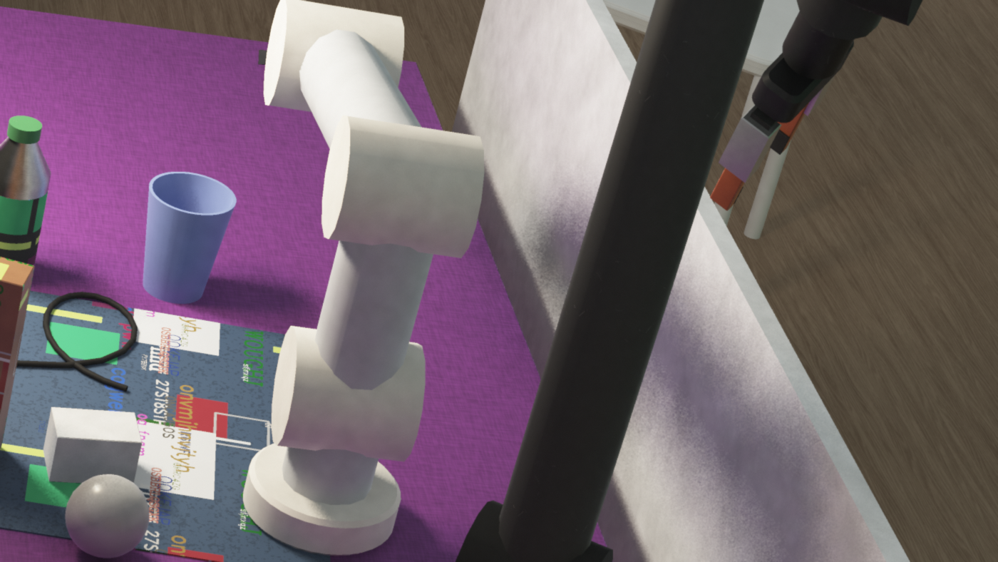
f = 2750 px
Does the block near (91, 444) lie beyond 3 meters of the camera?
no
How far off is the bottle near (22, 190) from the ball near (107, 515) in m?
Roughly 0.44 meters.
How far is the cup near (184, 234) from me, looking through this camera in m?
Approximately 2.54 meters.
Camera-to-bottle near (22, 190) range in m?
About 2.50 meters from the camera.
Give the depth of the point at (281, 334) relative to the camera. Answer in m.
Roughly 2.58 meters.
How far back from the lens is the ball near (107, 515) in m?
Roughly 2.17 meters.
